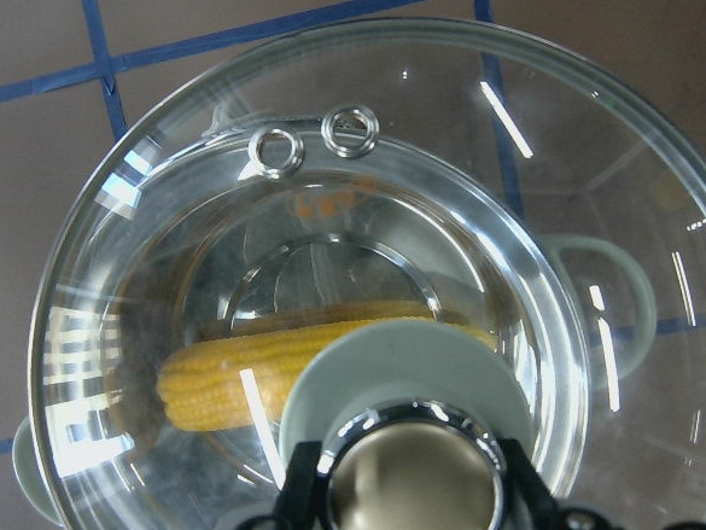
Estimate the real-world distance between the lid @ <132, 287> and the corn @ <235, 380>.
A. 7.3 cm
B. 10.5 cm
A
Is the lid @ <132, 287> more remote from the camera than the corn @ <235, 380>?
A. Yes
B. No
B
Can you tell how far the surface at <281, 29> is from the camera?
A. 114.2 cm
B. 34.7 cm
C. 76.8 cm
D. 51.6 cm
B
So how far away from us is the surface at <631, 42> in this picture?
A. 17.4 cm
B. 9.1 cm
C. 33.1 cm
C
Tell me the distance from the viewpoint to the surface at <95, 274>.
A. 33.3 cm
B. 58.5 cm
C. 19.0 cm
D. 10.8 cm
C
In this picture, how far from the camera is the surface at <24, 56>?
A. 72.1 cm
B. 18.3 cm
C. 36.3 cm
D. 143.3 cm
C
